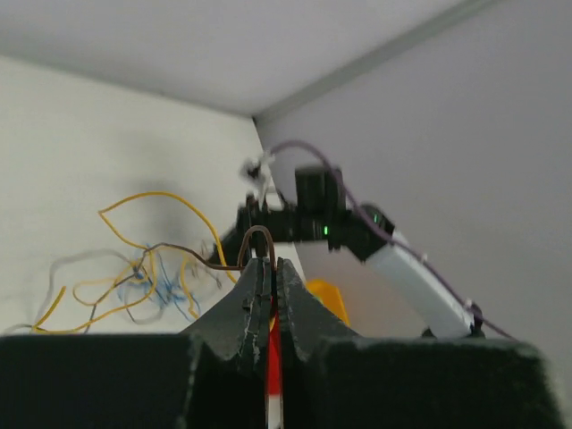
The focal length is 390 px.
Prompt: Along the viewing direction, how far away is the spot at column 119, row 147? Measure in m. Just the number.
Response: 0.659

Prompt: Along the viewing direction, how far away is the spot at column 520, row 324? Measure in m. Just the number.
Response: 0.863

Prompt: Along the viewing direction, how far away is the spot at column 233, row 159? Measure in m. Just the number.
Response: 0.957

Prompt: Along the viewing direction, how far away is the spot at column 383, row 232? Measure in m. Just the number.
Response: 0.545

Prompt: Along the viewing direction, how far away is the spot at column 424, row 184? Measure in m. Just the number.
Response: 0.930

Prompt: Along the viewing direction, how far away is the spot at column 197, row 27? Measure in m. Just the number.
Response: 0.654

